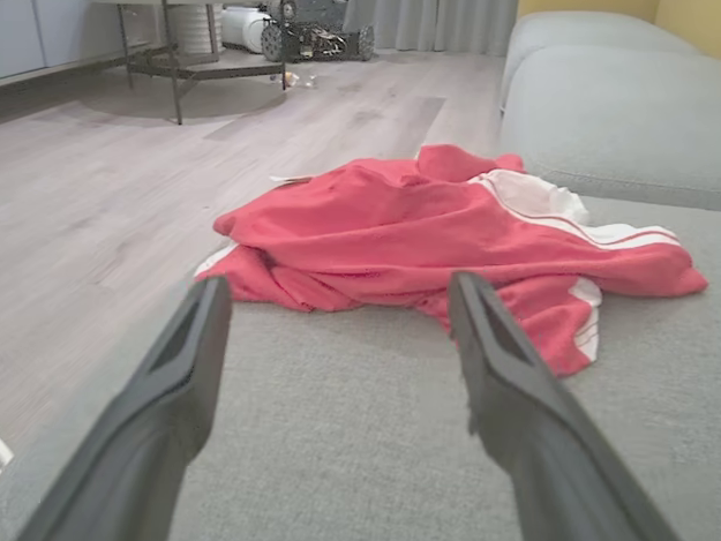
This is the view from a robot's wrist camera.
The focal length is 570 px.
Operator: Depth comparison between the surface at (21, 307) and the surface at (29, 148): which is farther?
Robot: The surface at (29, 148).
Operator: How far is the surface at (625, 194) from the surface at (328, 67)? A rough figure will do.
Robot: About 2.6 meters, straight-line.
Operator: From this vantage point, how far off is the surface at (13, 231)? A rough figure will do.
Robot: Around 1.3 meters.
